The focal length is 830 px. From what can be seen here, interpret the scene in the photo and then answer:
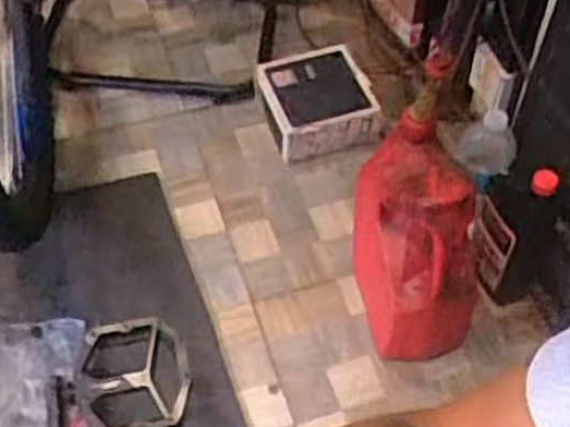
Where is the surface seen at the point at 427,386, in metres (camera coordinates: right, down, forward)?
(0.204, 0.247, 1.181)

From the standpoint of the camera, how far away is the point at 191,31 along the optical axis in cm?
152.7

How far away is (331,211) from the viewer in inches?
52.92

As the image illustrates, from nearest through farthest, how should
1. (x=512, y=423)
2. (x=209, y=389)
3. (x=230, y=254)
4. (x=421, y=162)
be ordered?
(x=512, y=423), (x=421, y=162), (x=209, y=389), (x=230, y=254)

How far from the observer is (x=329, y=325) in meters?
1.213

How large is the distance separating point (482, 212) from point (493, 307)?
16.9cm

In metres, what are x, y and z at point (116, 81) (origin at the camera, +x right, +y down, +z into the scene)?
(-0.302, -0.237, 1.475)

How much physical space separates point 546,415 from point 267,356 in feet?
2.876

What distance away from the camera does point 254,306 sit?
1244mm

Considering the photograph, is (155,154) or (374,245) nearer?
(374,245)

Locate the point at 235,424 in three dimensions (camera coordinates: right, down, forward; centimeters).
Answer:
(-6.7, 29.0, 113.3)

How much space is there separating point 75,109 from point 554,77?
0.806 meters

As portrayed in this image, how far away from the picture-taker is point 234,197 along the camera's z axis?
135.2 centimetres

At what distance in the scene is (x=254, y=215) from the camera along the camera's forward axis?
1.334m

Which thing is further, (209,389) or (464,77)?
(464,77)

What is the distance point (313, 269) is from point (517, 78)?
0.418 meters

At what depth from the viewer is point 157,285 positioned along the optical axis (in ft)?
4.123

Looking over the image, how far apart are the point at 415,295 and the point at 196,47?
710mm

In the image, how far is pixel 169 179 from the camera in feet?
4.514

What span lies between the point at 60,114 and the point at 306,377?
0.633 metres

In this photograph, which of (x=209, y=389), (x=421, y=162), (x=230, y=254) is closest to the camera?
(x=421, y=162)

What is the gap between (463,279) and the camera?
106.1 cm

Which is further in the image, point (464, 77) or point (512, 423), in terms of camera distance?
point (464, 77)
